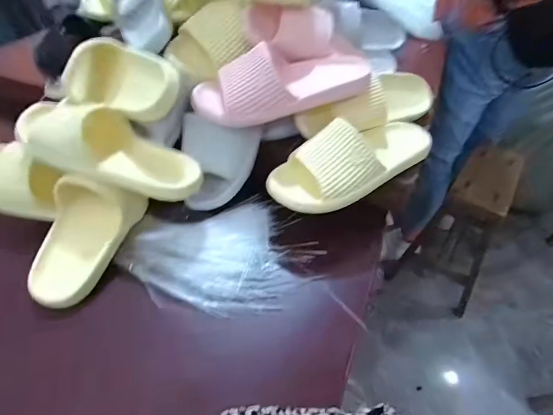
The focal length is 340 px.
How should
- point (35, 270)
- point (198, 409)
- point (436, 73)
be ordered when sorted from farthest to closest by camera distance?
point (436, 73) → point (198, 409) → point (35, 270)

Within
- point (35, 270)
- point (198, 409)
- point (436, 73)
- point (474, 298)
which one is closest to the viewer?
point (35, 270)

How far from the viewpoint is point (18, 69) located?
79.5 centimetres

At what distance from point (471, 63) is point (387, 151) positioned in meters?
0.570

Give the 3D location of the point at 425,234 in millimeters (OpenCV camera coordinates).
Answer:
(574, 104, 1306)

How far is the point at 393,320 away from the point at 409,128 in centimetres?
85.7

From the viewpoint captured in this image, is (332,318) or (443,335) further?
(443,335)

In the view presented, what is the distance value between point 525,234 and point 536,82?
70.7cm

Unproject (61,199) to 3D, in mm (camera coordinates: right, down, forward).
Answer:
(-302, -11, 474)

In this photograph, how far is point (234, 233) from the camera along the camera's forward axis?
0.523m

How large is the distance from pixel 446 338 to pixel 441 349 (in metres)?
0.051

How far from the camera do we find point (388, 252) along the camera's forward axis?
1356 mm

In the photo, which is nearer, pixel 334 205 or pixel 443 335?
pixel 334 205

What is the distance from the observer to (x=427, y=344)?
1.197 meters

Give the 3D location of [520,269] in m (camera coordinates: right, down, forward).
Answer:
(0.996, 0.252, 1.383)

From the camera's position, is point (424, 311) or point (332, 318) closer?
point (332, 318)

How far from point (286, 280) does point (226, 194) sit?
15.5 cm

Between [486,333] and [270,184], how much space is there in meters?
1.217

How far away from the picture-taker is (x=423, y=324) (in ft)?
4.028

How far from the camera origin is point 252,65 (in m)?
0.466

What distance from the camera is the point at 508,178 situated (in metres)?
1.096

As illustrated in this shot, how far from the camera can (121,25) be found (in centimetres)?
58.4

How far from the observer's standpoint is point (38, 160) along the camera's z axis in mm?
466
